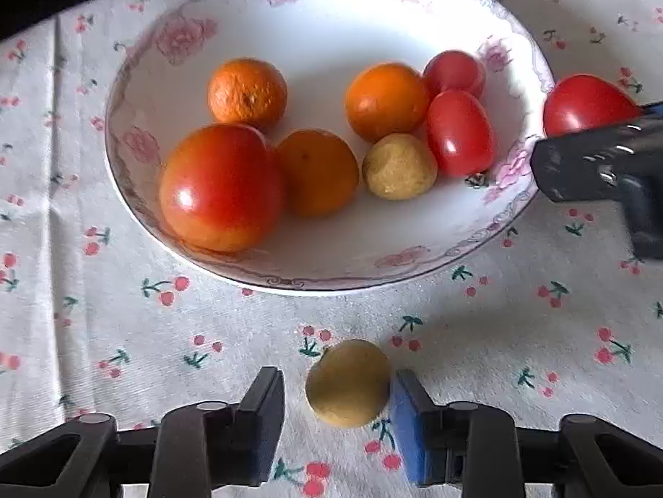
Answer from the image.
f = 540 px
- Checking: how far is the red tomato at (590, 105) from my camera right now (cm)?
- 13.5cm
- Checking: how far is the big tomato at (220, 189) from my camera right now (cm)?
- 16.3cm
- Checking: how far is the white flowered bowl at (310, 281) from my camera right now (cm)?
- 17.2cm
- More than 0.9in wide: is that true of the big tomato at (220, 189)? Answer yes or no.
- yes
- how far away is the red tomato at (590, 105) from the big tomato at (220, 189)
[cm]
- 11.2cm
